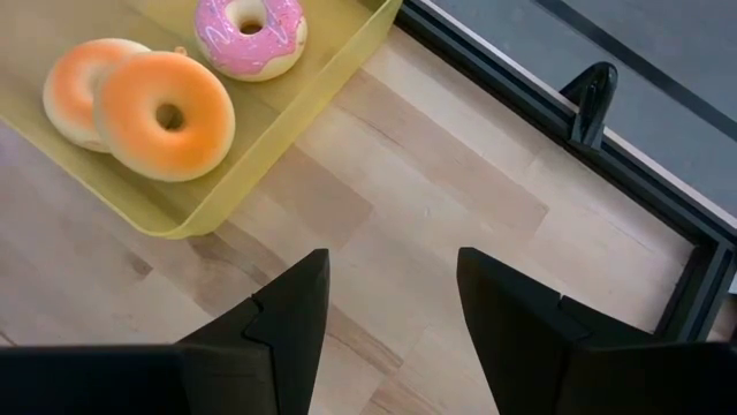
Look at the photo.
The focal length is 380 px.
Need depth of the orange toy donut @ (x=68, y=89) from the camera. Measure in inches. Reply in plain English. The camera is separated from the orange toy donut @ (x=68, y=89) by 9.8 inches.
